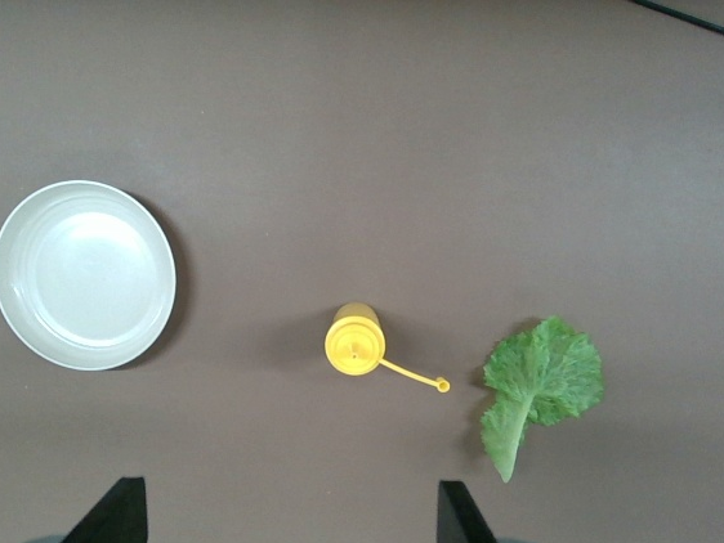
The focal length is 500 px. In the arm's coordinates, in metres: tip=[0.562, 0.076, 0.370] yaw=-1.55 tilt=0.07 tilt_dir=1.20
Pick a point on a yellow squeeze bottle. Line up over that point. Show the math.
Yellow squeeze bottle: pixel (356, 341)
Going straight down, the gripper lands at: (332, 362)
Gap right in the picture ≈ 0.018 m
Gap up in the picture ≈ 0.017 m
Picture right, in the arm's axes = (cos(yaw), sin(yaw)) = (cos(-1.55), sin(-1.55)) = (0.021, -1.000)
Picture up, in the arm's axes = (-sin(yaw), cos(yaw)) = (1.000, 0.021)
Move = gap right × picture right + gap up × picture up = 0.018 × (0.021, -1.000) + 0.017 × (1.000, 0.021) = (0.017, -0.018) m
Target = tip + move = (0.562, 0.076) + (0.017, -0.018) = (0.579, 0.058) m
Distance to move = √(0.017² + (-0.018)²) = 0.025 m
Lined up before moving (within 0.02 m)? 0.025 ≥ 0.02, so no
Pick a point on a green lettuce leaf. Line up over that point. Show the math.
Green lettuce leaf: pixel (545, 373)
Going straight down, the gripper lands at: (332, 362)
Gap right in the picture ≈ 0.208 m
Gap up in the picture ≈ -0.037 m
Picture right, in the arm's axes = (cos(yaw), sin(yaw)) = (cos(-1.55), sin(-1.55)) = (0.021, -1.000)
Picture up, in the arm's axes = (-sin(yaw), cos(yaw)) = (1.000, 0.021)
Move = gap right × picture right + gap up × picture up = 0.208 × (0.021, -1.000) + (-0.037) × (1.000, 0.021) = (-0.033, -0.209) m
Target = tip + move = (0.562, 0.076) + (-0.033, -0.209) = (0.529, -0.133) m
Distance to move = √((-0.033)² + (-0.209)²) = 0.212 m
Lined up before moving (within 0.02 m)? 0.212 ≥ 0.02, so no
